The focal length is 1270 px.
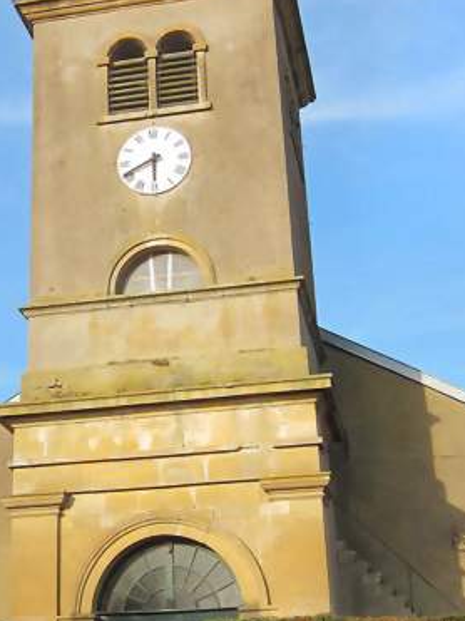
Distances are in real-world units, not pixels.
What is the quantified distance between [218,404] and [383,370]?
18.1 ft

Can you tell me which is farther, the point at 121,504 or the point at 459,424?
the point at 459,424

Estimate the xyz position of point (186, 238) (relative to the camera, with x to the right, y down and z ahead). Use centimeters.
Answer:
(-68, -106, 1866)

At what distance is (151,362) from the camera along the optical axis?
58.7 ft

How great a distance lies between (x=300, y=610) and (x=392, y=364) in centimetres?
672

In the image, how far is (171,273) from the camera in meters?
18.7

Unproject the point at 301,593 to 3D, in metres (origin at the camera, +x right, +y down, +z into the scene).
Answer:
(0.85, 3.52, 16.11)

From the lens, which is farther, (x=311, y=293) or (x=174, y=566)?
(x=311, y=293)

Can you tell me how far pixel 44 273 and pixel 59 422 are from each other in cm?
251

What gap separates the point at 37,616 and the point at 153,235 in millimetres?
5741

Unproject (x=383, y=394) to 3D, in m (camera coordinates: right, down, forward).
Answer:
(2.53, 1.40, 21.82)

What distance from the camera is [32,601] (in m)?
16.6

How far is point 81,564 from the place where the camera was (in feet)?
55.0

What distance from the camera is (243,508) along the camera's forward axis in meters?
16.7

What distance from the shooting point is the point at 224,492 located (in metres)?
16.8

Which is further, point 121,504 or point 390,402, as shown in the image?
point 390,402

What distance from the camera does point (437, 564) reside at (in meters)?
20.6

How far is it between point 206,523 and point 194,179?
526 cm

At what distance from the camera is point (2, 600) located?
20.5m

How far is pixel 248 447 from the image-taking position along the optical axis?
1694 cm

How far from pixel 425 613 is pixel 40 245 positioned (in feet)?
26.6
